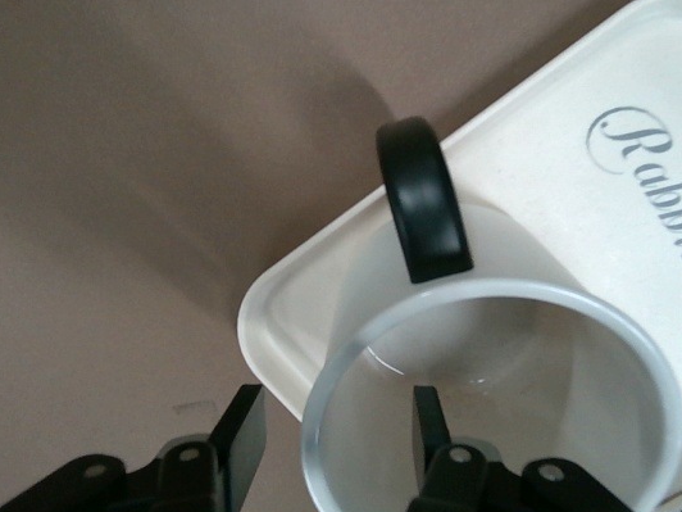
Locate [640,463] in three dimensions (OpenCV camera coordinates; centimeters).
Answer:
(7.9, 5.5, 12.7)

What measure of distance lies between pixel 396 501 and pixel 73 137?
0.574ft

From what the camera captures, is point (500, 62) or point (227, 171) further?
point (227, 171)

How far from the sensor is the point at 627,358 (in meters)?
0.126

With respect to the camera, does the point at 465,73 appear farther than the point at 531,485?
Yes

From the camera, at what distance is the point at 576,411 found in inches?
6.52

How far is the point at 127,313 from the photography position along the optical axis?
22.0 cm

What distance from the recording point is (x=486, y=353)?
0.687 feet

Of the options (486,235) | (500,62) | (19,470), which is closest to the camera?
(486,235)

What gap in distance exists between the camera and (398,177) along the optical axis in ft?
0.383

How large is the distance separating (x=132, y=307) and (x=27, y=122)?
8.3cm

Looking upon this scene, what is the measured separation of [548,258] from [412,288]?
6.0 centimetres

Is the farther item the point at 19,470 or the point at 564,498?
the point at 19,470

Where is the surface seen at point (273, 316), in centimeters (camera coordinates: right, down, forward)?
(-2.7, 2.5, 20.6)

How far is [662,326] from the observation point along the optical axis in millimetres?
202

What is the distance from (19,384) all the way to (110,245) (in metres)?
0.086

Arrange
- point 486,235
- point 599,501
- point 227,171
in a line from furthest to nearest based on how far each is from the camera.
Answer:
point 227,171
point 486,235
point 599,501

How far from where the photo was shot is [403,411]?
0.198 m

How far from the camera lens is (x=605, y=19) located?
6.57 inches

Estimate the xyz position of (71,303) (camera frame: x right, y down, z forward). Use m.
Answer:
(-0.116, 0.020, 0.220)

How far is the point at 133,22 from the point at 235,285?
10.6 centimetres

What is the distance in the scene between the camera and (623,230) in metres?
0.189
